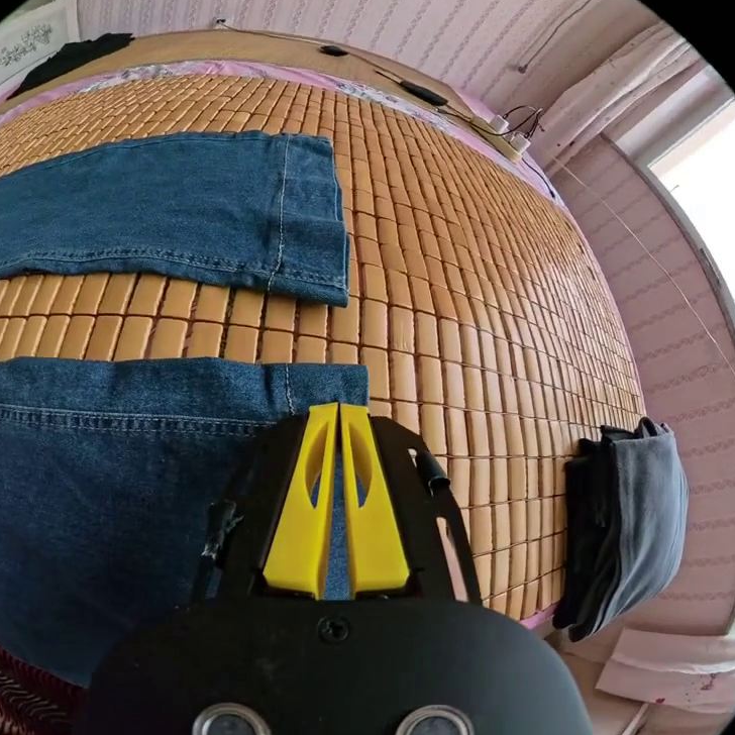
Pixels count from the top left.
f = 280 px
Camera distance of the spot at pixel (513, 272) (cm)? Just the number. 37.2
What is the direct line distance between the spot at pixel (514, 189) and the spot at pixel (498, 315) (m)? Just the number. 0.483
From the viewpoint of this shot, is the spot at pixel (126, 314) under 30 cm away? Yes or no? Yes
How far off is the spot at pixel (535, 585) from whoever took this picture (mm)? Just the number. 208
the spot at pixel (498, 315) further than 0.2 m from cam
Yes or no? Yes
